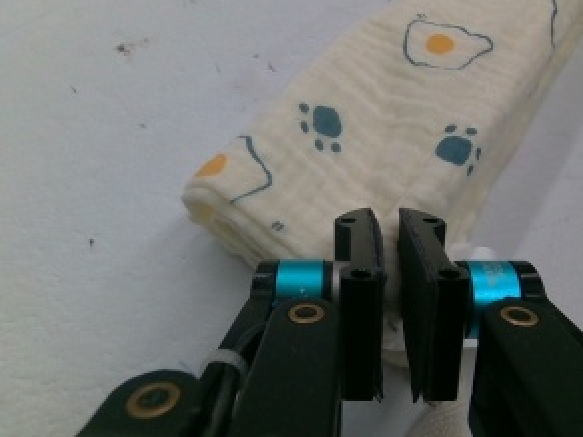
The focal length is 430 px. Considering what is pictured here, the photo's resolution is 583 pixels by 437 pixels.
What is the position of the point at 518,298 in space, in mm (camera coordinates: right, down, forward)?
(40, 14, 73)

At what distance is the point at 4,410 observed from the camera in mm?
107

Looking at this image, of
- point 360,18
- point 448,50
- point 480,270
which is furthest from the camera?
point 360,18

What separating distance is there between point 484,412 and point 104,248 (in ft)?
0.358

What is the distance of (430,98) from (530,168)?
5.2cm

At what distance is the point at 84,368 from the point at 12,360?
0.017m

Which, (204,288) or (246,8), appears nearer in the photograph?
(204,288)

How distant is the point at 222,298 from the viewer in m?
0.122

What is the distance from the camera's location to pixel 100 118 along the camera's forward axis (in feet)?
0.526

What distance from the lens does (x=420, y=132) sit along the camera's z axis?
12.6 centimetres

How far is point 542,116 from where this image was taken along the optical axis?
0.168m

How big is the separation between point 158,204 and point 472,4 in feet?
0.449

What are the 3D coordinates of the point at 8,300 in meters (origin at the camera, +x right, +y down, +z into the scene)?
(-0.074, 0.022, 0.122)

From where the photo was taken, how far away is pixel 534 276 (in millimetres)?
74

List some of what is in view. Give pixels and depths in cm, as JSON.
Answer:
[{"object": "cloth", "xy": [370, 116], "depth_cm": 13.2}, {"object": "white tag", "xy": [440, 436], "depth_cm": 10.2}]

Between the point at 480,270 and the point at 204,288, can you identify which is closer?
the point at 480,270

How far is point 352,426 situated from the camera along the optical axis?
103 millimetres

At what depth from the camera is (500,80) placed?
136 mm
